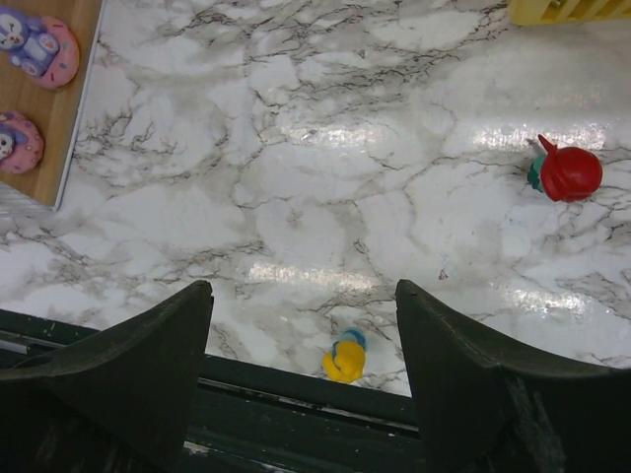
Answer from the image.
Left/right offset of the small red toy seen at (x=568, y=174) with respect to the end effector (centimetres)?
15.7 centimetres right.

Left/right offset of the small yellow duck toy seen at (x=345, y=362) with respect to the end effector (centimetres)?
2.6 centimetres right.

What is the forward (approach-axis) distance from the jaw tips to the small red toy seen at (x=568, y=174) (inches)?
Approx. 3.8 inches.

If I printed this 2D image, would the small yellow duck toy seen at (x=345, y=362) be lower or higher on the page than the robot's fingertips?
Lower.

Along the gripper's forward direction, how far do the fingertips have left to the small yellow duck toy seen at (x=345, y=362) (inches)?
Approx. 1.3 inches.

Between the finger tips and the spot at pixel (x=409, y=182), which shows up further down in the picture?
The finger tips.

